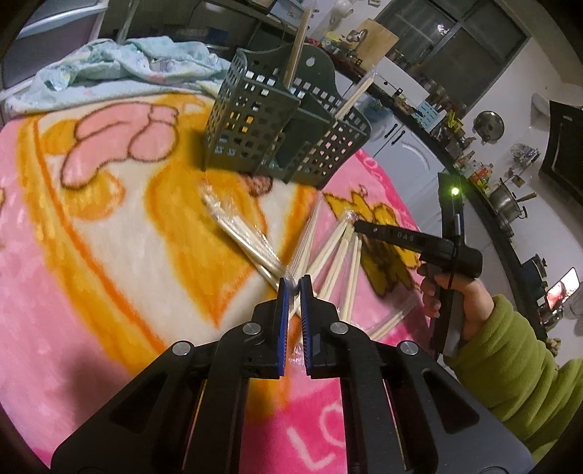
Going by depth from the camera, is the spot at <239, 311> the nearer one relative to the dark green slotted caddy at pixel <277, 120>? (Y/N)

Y

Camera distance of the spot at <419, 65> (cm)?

Roughly 129.5 cm.

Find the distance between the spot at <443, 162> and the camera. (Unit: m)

Roughly 1.202 m from the viewpoint.

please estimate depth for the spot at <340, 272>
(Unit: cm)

Its depth is about 23.8 cm.

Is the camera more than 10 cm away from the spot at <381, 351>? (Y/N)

N

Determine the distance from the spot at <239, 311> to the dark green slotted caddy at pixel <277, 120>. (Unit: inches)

Close to 7.0 in.

